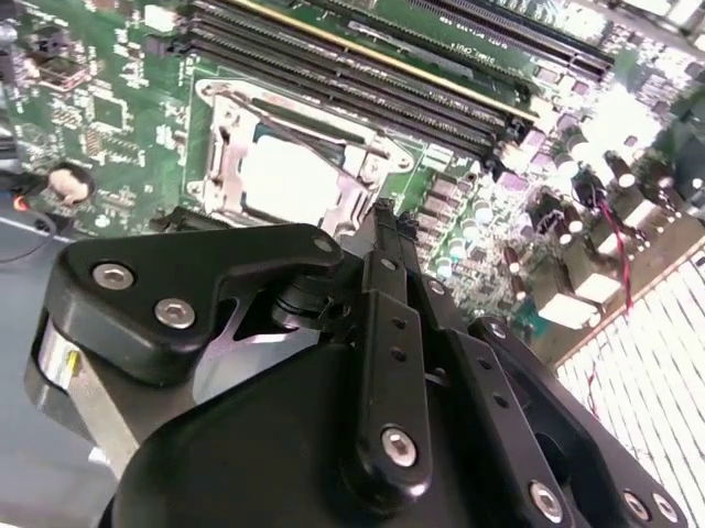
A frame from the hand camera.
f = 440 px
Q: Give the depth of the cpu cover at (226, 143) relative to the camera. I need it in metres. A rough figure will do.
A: About 0.20 m.
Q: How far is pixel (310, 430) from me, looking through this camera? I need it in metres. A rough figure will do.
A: Its depth is about 0.07 m.
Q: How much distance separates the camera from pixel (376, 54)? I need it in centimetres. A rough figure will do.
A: I'd say 14 cm.
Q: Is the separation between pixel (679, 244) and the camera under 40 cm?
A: yes
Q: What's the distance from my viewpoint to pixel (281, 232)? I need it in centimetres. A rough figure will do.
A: I'd say 11 cm.
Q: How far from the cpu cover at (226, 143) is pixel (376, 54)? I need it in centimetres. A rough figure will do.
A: I get 9 cm.
